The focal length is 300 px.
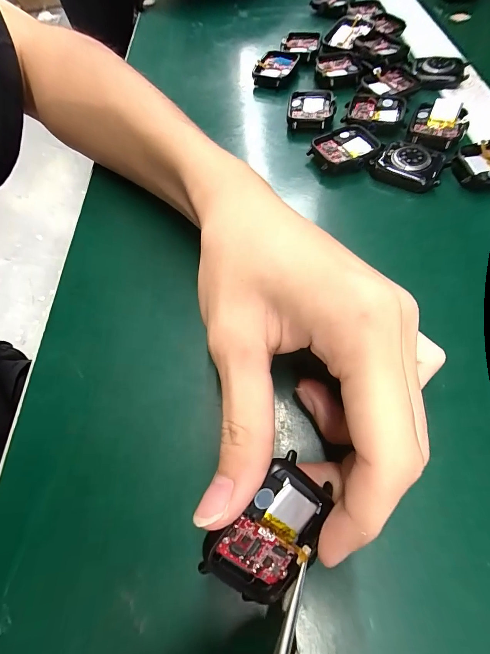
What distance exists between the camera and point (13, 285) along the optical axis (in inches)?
44.99

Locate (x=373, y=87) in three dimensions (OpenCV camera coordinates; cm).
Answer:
(10.9, -20.4, 25.2)

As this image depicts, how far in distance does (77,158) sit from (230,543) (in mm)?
1985

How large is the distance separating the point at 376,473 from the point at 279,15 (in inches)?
19.11

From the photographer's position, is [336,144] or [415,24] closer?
[336,144]

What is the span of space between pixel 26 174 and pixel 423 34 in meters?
1.795

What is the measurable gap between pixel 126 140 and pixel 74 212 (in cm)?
145.9

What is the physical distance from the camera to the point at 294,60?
27.9cm

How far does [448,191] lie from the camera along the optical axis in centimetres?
20.2

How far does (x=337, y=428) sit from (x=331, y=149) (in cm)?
20.0

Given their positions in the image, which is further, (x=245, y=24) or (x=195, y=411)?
(x=245, y=24)

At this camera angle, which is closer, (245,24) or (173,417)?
(173,417)

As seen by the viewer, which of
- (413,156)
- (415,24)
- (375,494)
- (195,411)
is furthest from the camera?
(415,24)

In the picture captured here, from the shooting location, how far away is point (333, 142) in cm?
22.2

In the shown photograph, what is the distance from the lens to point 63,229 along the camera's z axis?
131.1 centimetres

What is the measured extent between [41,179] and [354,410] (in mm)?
1941

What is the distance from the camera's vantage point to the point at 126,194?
0.744 feet

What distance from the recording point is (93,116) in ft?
0.628

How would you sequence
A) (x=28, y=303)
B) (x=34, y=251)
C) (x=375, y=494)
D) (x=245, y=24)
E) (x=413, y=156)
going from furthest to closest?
(x=34, y=251)
(x=28, y=303)
(x=245, y=24)
(x=413, y=156)
(x=375, y=494)

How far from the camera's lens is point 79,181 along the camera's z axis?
1.566m

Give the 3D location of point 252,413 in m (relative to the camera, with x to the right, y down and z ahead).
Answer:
(0.003, 0.030, 0.103)

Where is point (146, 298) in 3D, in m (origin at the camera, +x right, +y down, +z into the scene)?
(-0.062, -0.018, 0.186)

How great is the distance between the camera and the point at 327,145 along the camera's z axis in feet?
0.727
